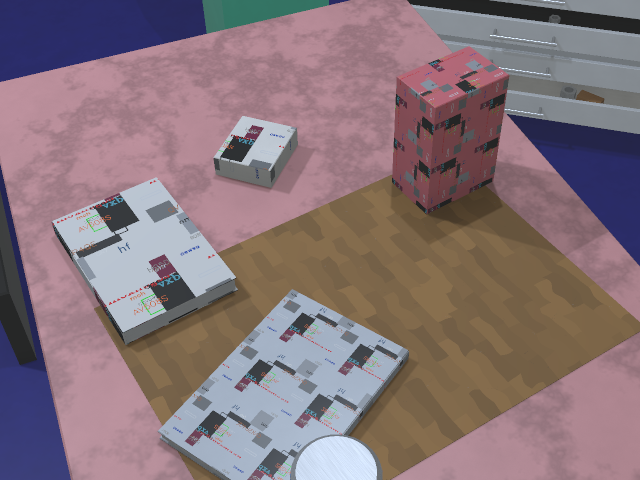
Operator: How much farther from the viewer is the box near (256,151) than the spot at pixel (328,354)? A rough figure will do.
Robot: 0.19 meters
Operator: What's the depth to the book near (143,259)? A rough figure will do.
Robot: 0.93 meters
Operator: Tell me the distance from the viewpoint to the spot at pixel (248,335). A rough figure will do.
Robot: 0.87 meters
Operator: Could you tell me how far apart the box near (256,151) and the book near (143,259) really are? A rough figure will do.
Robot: 0.19 meters
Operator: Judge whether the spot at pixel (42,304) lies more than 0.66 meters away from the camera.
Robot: yep
